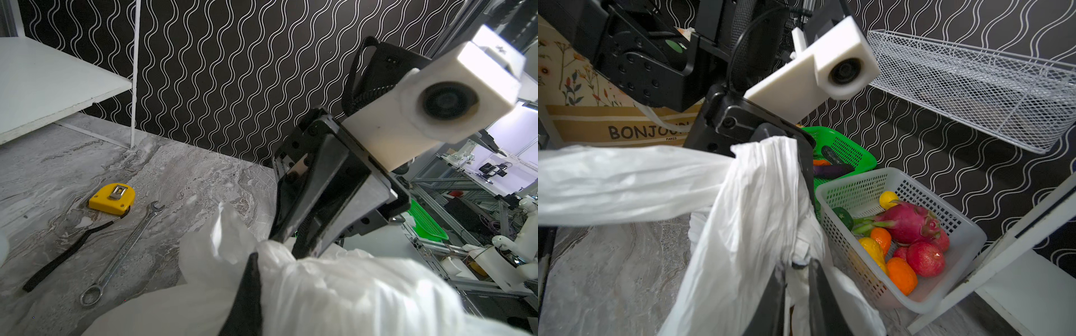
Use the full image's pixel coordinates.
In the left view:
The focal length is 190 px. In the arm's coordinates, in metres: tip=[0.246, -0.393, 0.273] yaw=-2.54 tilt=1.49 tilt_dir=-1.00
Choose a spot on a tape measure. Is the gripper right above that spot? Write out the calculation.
Tape measure: pixel (112, 197)
Spot straight below the gripper: (262, 265)
Gap right in the image ≈ -0.199 m
Gap up in the image ≈ 0.203 m
Image right, in the arm's axes = (cos(yaw), sin(yaw)) = (cos(-2.54), sin(-2.54)) = (-0.824, -0.566)
Image up, in the arm's axes = (-sin(yaw), cos(yaw)) = (0.566, -0.824)
Move = gap right × image right + gap up × image up = -0.199 × (-0.824, -0.566) + 0.203 × (0.566, -0.824) = (0.279, -0.055) m
Goal = tip + move = (0.246, -0.393) + (0.279, -0.055) = (0.525, -0.448) m
Length of the move = √(0.279² + (-0.055)²) = 0.284 m
Lined up (within 0.02 m)? 0.284 ≥ 0.02, so no
